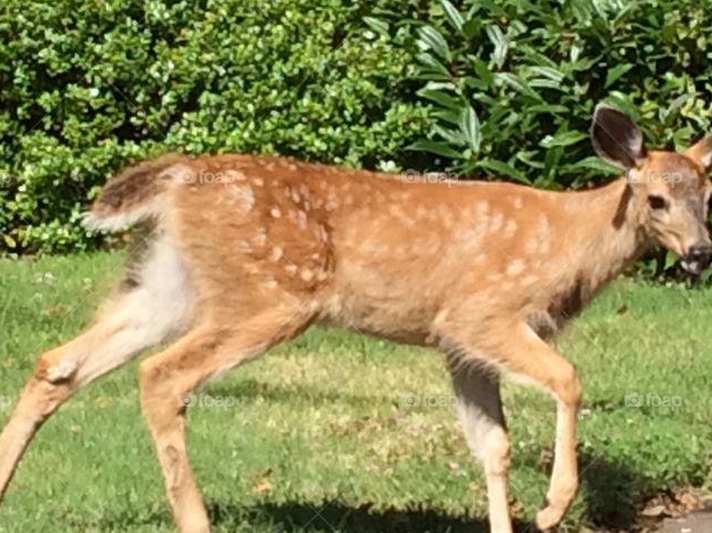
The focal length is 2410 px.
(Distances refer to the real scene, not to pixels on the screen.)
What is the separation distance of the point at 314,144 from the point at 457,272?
4249 mm

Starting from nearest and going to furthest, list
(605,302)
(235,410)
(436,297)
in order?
(436,297), (235,410), (605,302)

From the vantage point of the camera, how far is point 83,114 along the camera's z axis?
13.2m

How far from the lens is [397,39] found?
13.2 m

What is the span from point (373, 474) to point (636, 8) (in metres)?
4.41

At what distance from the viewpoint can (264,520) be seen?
8.60m

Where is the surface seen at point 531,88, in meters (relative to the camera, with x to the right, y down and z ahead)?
(0.93, -0.95, 12.82)

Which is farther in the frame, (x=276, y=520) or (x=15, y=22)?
(x=15, y=22)

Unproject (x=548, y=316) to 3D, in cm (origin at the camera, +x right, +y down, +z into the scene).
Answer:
(69, 18, 863)

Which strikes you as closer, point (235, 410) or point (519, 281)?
point (519, 281)

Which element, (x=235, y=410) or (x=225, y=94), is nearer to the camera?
(x=235, y=410)

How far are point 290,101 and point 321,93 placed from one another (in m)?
0.18

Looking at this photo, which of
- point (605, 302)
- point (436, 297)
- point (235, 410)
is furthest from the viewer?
point (605, 302)

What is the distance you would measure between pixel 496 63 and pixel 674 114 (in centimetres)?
103

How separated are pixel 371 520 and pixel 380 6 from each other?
526 centimetres

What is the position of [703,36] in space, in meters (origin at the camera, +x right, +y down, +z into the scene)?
(1.85, -1.22, 12.76)

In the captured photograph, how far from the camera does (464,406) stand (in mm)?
8670

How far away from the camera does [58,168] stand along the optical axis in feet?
42.5

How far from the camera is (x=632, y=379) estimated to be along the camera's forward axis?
10.8 metres

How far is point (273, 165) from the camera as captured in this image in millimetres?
8615

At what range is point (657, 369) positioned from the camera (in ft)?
36.1

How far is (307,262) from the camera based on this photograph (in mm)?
8349

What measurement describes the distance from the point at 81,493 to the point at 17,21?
4.79 meters
